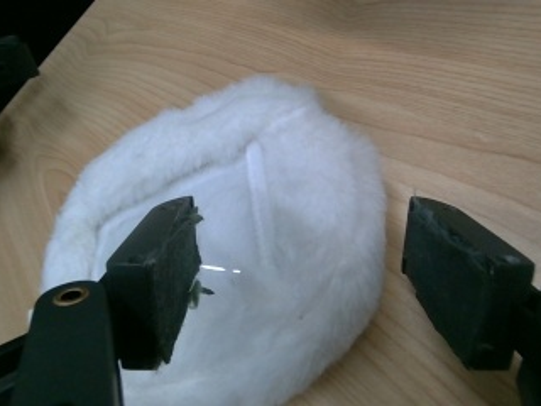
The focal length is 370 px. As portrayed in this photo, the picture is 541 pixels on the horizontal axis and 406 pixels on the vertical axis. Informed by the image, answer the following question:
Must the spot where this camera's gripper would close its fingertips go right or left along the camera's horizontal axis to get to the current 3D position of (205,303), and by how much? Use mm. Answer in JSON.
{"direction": "left", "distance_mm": 26}

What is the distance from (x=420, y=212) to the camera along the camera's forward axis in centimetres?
8.6

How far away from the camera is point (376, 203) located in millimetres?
103

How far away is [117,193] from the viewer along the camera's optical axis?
15.2cm

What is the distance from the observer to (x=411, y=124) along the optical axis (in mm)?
135

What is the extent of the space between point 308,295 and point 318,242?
0.014m

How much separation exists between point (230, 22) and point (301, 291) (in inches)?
7.64

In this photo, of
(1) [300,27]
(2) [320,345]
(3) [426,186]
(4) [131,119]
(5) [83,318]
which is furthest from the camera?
(4) [131,119]

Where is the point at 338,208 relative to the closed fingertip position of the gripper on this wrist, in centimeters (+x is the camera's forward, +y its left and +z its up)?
(-1.1, -1.0, 0.5)

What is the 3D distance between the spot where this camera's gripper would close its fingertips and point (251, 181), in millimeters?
22

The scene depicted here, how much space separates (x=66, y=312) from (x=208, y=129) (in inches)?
3.47

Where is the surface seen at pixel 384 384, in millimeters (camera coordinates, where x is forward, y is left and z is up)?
(103, -32, -51)

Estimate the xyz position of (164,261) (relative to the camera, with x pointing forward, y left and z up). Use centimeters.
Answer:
(7.3, 2.1, -1.2)

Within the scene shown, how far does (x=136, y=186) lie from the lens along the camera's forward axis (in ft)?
0.489

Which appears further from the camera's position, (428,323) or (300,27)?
(300,27)

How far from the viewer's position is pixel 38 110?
12.86 inches

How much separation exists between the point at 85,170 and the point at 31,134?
19.3cm

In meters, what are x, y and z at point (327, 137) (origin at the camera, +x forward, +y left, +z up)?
(0.114, -0.017, 0.020)

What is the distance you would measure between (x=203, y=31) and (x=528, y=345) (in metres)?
0.243

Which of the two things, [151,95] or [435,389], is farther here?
[151,95]

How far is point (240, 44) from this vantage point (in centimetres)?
21.3

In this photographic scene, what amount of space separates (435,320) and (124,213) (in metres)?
0.123

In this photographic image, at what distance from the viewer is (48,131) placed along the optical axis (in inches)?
11.63

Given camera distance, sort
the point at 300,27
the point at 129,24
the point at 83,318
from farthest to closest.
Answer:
the point at 129,24 → the point at 300,27 → the point at 83,318

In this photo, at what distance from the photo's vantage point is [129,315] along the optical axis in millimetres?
69

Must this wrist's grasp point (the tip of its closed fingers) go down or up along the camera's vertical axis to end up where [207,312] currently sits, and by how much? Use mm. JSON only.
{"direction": "down", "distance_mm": 24}

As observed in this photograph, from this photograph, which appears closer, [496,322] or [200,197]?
[496,322]
